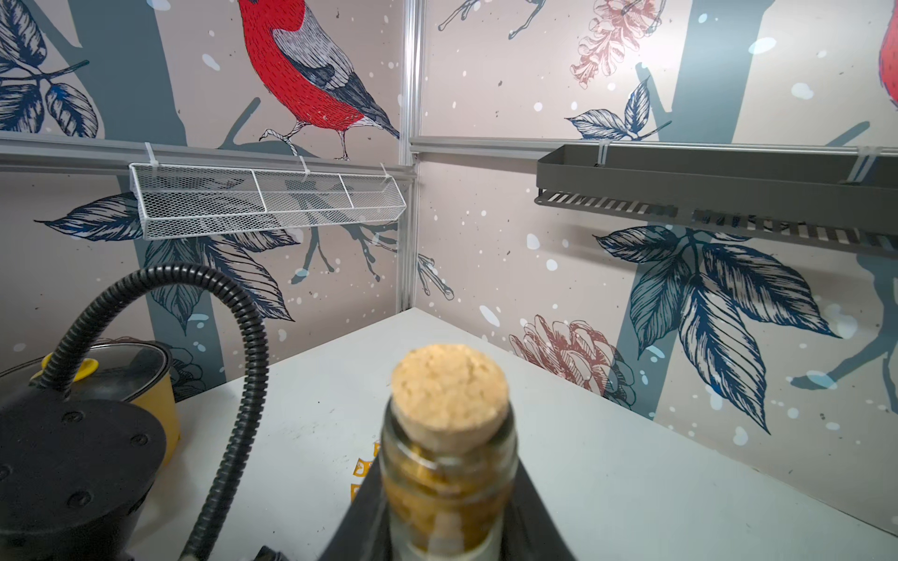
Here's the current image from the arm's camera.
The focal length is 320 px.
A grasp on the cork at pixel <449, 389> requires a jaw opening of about 2.2 centimetres.
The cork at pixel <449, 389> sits 6.0 centimetres from the camera.
